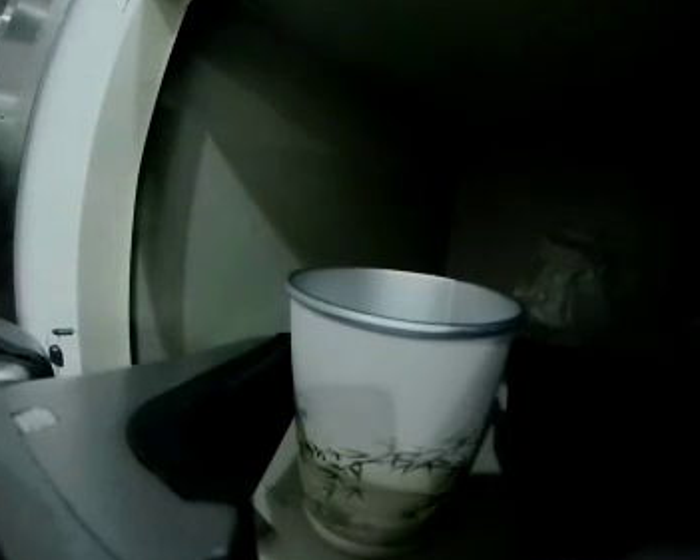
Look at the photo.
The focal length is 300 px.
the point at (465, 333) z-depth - 64 mm
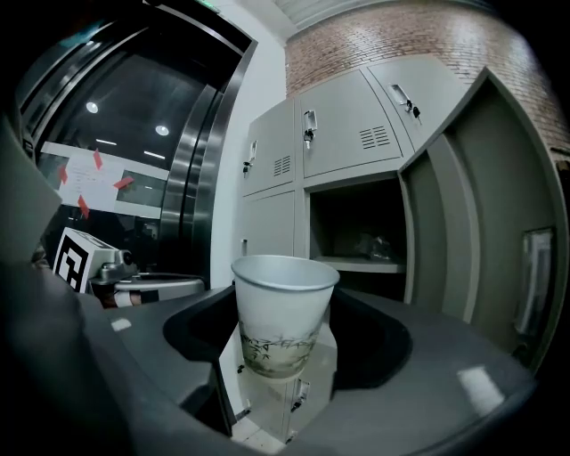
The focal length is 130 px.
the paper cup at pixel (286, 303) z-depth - 58 mm
